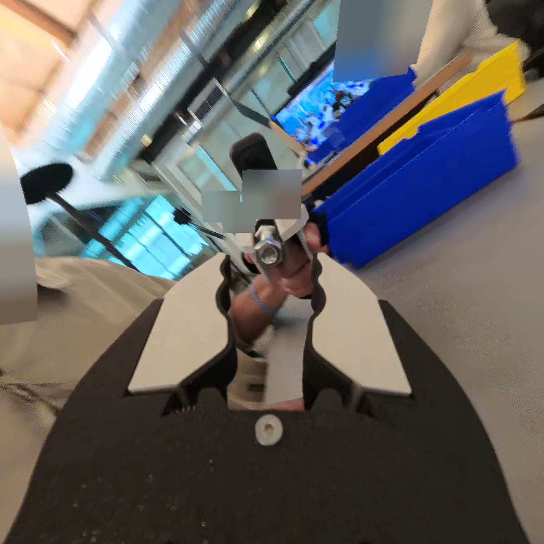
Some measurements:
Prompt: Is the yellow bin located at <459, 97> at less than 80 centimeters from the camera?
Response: yes

